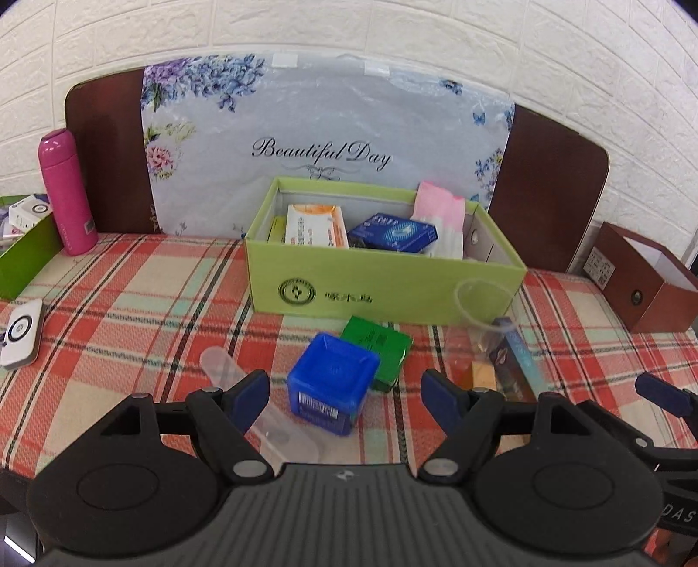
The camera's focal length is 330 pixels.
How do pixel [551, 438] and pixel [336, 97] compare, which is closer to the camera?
Depth-wise, of pixel [551, 438] and pixel [336, 97], the nearer is pixel [551, 438].
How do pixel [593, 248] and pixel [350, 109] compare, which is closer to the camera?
Depth-wise, of pixel [593, 248] and pixel [350, 109], the nearer is pixel [350, 109].
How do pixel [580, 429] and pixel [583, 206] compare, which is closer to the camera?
Depth-wise, of pixel [580, 429] and pixel [583, 206], the nearer is pixel [580, 429].
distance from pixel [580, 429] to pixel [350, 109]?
From pixel [580, 429] to pixel [350, 109] it is 0.380 meters.
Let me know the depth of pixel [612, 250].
In this image, the depth of pixel [612, 250] is roughly 0.418 meters.
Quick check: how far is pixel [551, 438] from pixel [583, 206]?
The Euclidean distance from pixel [551, 438] to pixel [583, 206] measures 0.520 meters.
